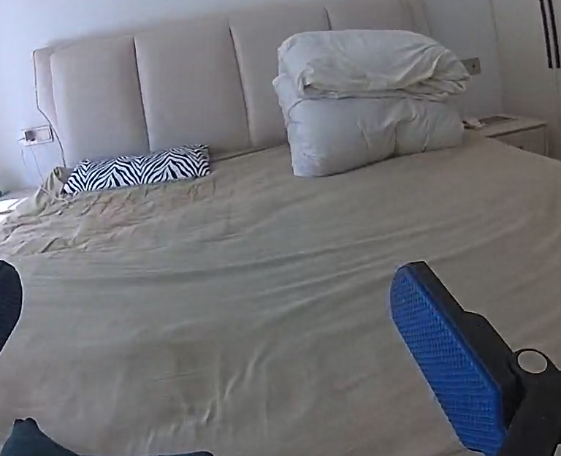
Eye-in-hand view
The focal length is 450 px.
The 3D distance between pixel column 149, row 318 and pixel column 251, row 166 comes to 107.3 cm.
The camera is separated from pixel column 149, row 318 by 78.6 cm.
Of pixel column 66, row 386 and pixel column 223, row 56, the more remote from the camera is pixel column 223, row 56.
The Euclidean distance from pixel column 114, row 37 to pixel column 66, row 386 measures 177.7 cm.
